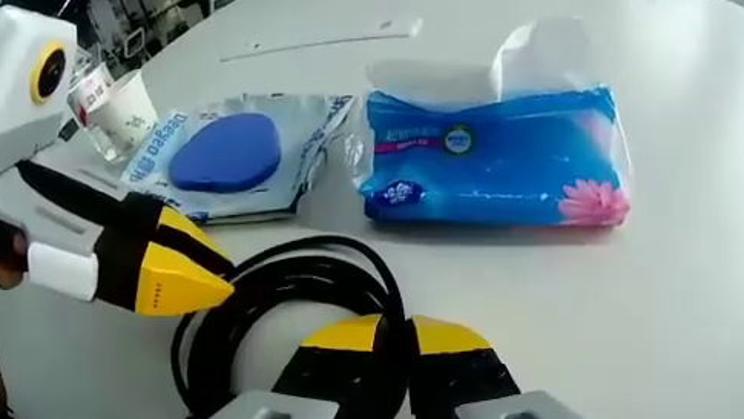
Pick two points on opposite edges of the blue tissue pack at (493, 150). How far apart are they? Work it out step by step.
Physical size ≈ 5.9 cm
Opposite edges: (493, 102), (493, 223)
Size in pixels = 223 - 102 = 121 px
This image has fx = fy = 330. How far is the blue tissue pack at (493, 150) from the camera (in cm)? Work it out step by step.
Depth = focal length · physical size / size in pixels = 330 · 5.9 / 121 = 16.1 cm
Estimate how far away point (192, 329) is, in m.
0.146
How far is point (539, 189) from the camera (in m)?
0.144
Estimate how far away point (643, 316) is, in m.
0.110
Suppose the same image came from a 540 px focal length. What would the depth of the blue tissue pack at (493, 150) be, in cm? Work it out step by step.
Depth = focal length · physical size / size in pixels = 540 · 5.9 / 121 = 26.3 cm
